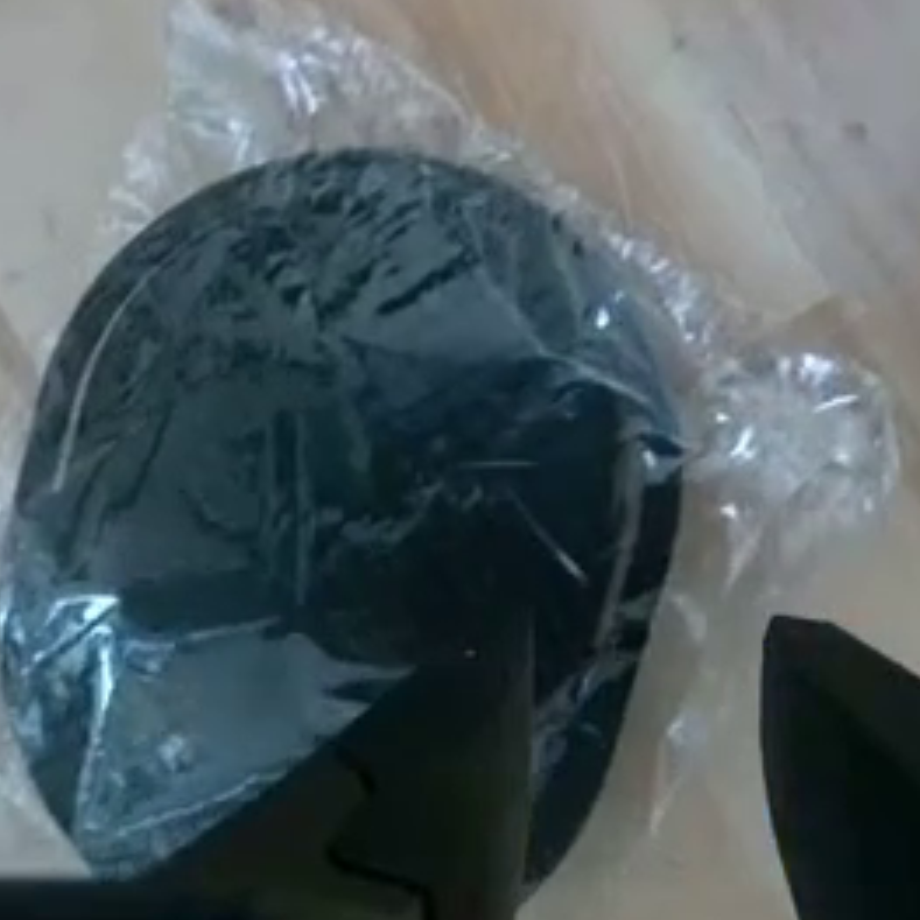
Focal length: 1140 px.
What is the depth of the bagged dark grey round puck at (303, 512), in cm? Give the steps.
Physical size ≈ 7.9 cm
Endpoints: (14, 508), (678, 519)
Apparent size = √((678 - 14)² + (519 - 508)²) = 664 px
Depth = focal length · physical size / apparent size = 1140 · 7.9 / 664 = 13.6 cm
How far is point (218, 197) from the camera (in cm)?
13.2
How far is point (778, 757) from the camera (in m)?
0.097
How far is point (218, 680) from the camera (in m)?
0.131
